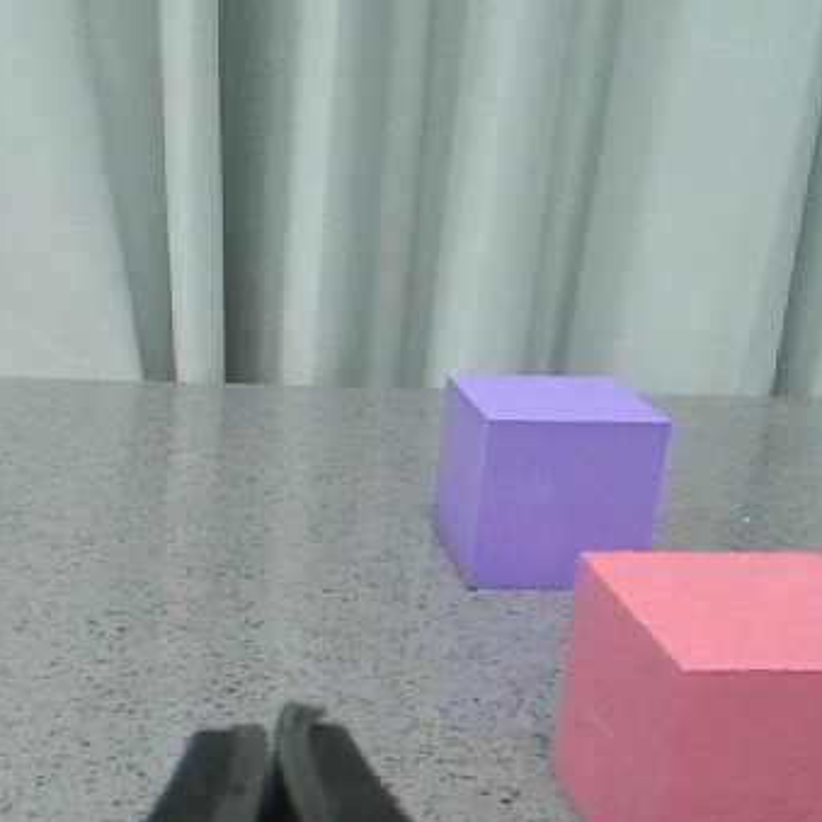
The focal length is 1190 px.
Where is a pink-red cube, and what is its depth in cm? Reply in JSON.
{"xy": [762, 726], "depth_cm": 23.2}
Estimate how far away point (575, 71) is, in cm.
63.9
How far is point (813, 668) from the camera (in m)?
0.23
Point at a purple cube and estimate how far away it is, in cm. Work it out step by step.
Location: (551, 459)
Endpoints: (440, 478), (661, 484)
Apparent size = sqrt((661 - 440)**2 + (484 - 478)**2) = 221 px
Real size ~ 7.7 cm
Distance = focal length * real size / apparent size = 1190 * 7.7 / 221 = 41.5 cm
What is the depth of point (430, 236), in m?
0.67
